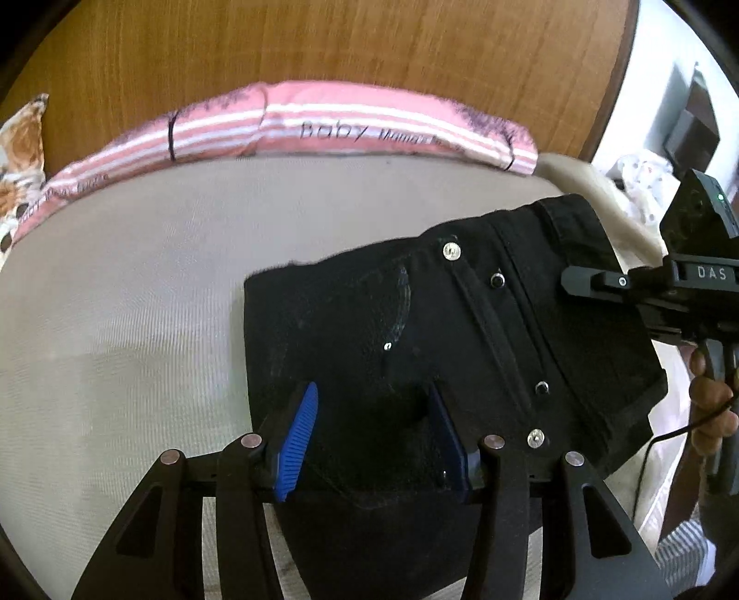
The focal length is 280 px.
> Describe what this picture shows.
A black garment with metal buttons lies on a pale, bed-like surface while a hand-held gripper reaches in from the right, with a rolled pink cloth and a wooden panel behind.
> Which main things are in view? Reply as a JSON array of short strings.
["black garment", "pink striped cloth", "light-coloured padded surface", "wooden panel", "hand-held gripper", "hand", "patterned fabric"]
> depth from camera for the bed near (139, 286)
Use cm.
About 18.9 centimeters.
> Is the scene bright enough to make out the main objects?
Yes, the lighting is bright enough to see the main objects clearly.
